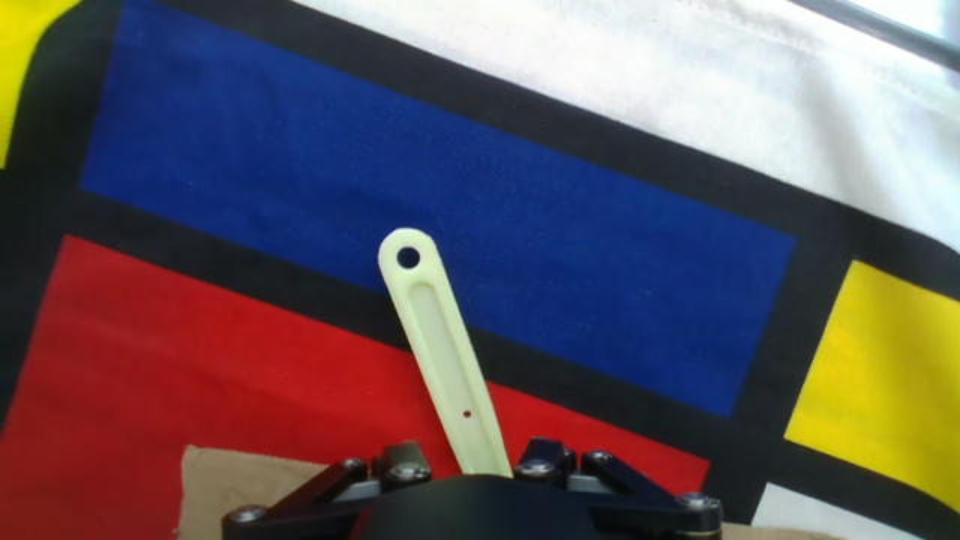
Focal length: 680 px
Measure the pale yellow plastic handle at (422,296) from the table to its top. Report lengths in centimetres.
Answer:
1.5 cm
